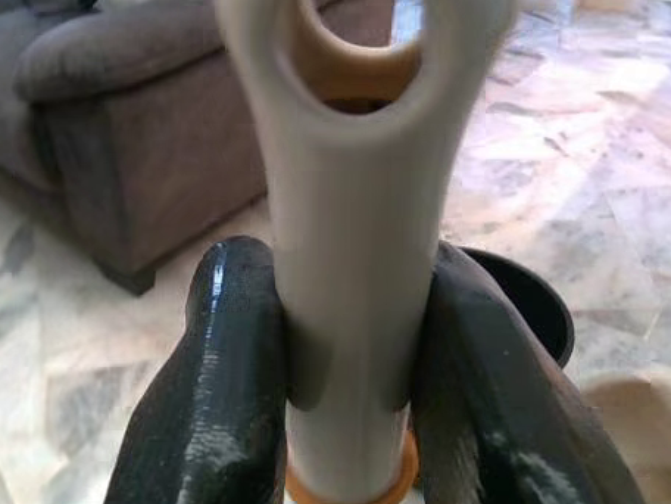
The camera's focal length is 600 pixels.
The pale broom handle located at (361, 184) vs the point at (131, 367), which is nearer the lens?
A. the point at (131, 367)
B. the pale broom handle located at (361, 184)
B. the pale broom handle located at (361, 184)
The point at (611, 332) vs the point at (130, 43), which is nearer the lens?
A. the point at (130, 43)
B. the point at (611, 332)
A. the point at (130, 43)
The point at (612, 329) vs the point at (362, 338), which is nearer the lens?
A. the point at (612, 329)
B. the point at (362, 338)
B. the point at (362, 338)
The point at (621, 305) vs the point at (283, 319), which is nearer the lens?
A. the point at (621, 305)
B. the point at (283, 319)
B. the point at (283, 319)
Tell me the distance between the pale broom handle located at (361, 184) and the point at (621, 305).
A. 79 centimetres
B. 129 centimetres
B. 129 centimetres
